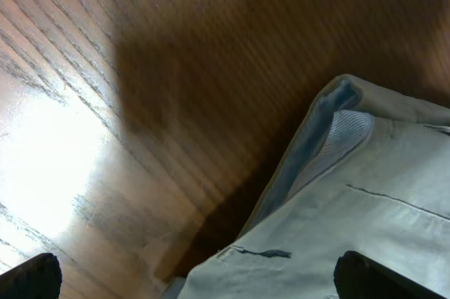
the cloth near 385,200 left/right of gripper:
right
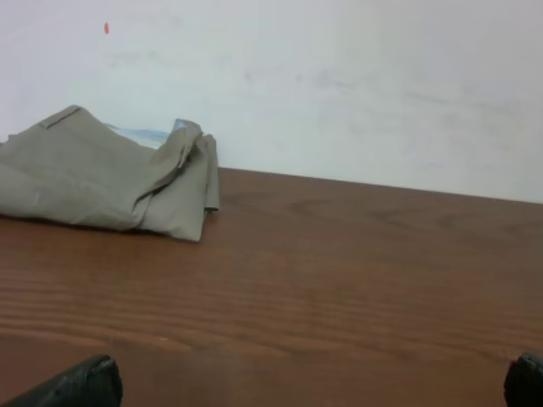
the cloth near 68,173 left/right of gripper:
left
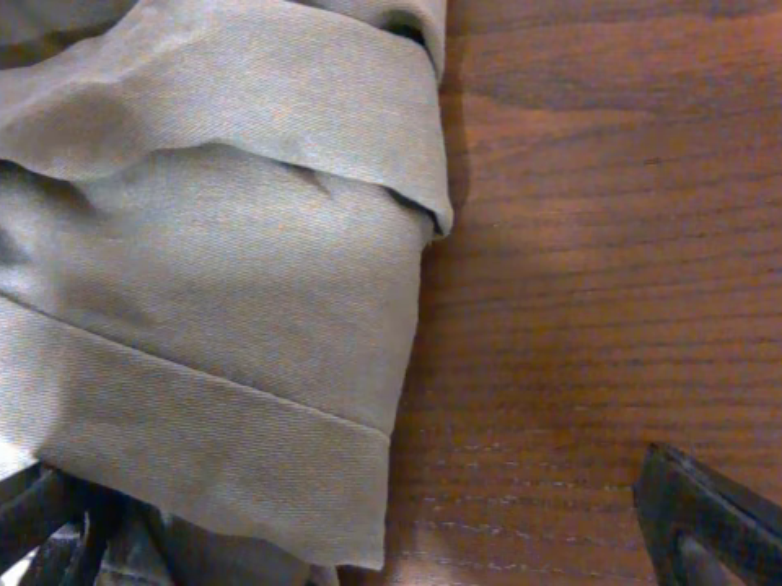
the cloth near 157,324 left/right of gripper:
left
